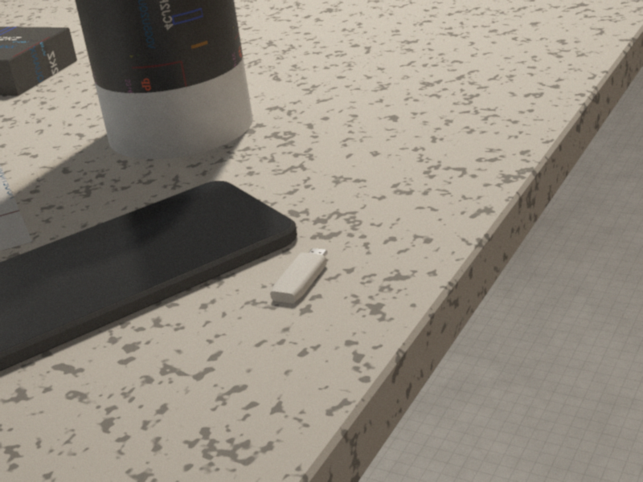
**Question:** which of the surface at 232,206 and the surface at 464,361 does the camera see from farther away
**Answer:** the surface at 464,361

**Question:** Find the distance between the plug @ 299,276 and the camera.
**Answer:** 0.425 metres

**Question:** For the surface at 90,89 and the surface at 168,181, which is farther from the camera?
**Answer:** the surface at 90,89

**Question:** Could you check if the surface at 383,178 is closer to the camera than 1 metre?
**Answer:** yep

**Question:** Guess how far the surface at 196,258 is from the lens.
**Answer:** 0.445 metres

**Question:** How far away does the surface at 126,12 sit from the point where this was shot?
**Answer:** 0.528 metres

**Question:** Estimate, in the real 3D scene, the distance from the surface at 232,206 to the plug @ 299,276.
**Answer:** 0.076 metres

